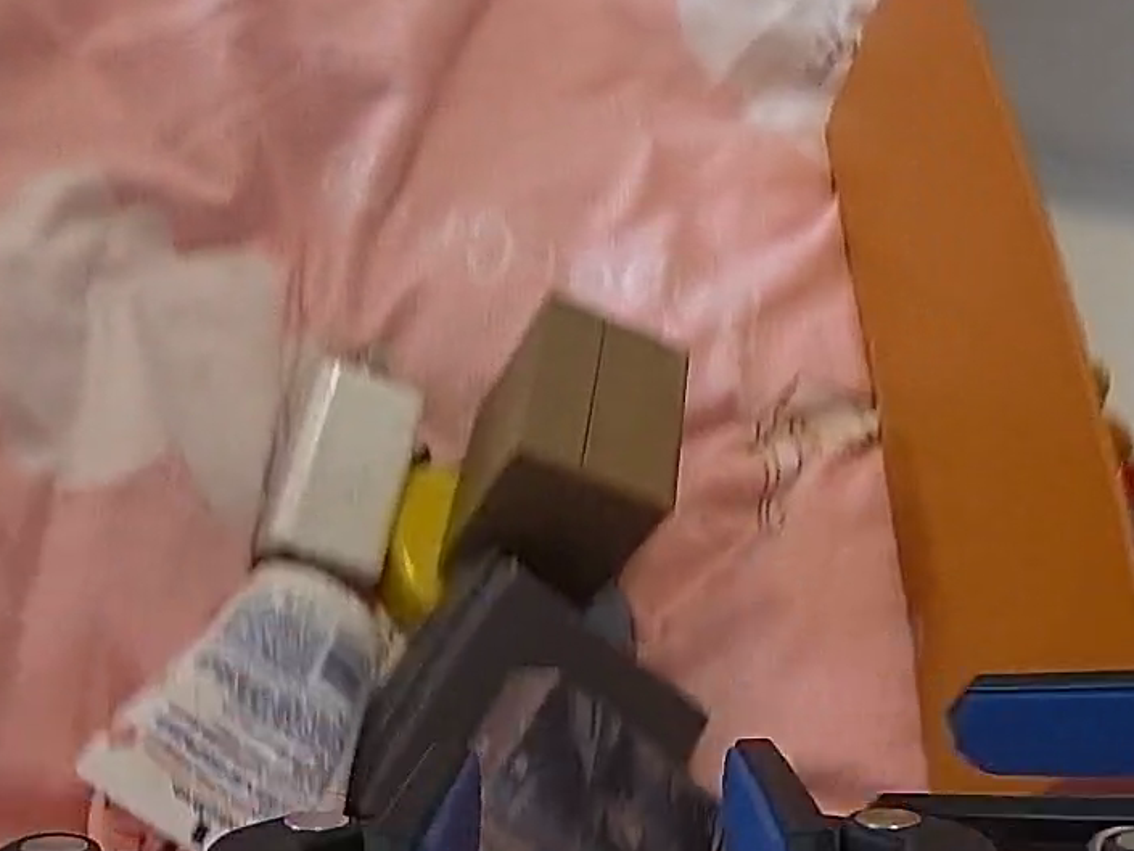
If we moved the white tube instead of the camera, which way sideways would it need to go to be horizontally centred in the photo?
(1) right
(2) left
1
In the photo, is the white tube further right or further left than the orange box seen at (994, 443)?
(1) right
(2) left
2
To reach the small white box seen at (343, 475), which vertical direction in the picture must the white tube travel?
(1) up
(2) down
1
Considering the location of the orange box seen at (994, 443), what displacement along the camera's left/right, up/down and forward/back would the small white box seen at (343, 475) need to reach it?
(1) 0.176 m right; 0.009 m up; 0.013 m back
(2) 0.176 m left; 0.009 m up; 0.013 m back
1
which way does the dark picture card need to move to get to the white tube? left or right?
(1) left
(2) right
1
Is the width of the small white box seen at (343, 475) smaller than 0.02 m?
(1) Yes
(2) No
2
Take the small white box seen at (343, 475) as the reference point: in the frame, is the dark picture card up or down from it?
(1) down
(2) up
1
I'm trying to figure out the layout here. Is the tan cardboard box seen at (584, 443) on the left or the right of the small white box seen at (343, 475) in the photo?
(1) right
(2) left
1
